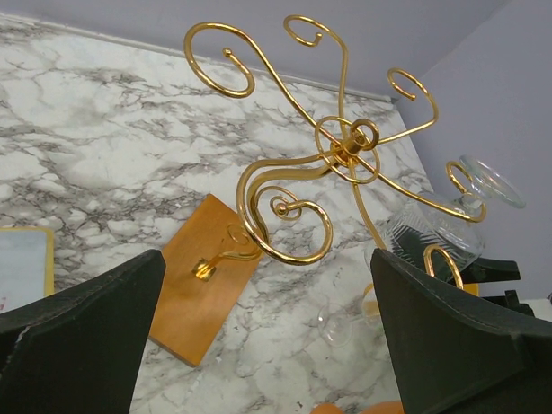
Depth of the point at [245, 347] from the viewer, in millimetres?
476 mm
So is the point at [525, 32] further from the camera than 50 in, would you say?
no
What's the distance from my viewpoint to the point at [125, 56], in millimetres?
595 mm
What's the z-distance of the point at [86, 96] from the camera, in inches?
20.8 in
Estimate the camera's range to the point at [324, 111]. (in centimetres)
79.7 cm
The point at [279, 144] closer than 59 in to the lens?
yes
